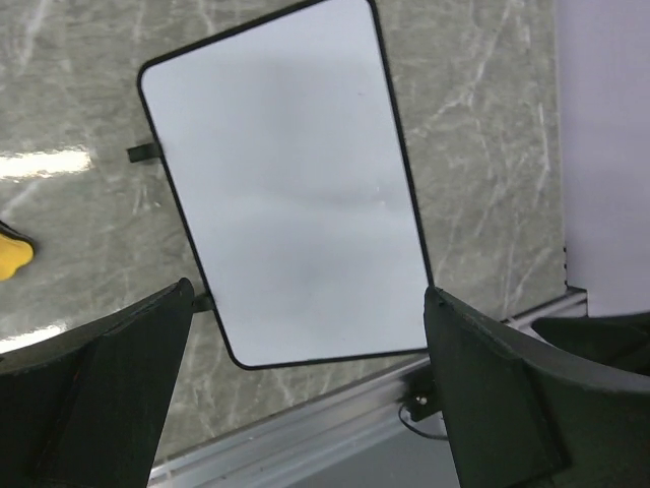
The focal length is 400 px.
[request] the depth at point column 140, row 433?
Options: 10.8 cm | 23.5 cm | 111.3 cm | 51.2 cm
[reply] 10.8 cm
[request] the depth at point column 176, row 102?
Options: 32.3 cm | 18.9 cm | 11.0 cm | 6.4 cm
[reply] 32.3 cm
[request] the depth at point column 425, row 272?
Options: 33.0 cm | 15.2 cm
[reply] 33.0 cm
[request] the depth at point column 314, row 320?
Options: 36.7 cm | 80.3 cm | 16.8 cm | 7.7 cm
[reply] 36.7 cm
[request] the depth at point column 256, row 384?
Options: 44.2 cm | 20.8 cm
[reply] 44.2 cm
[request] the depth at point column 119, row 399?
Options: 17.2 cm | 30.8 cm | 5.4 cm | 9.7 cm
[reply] 9.7 cm
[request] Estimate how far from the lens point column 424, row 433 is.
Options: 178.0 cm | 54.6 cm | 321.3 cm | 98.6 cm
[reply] 54.6 cm
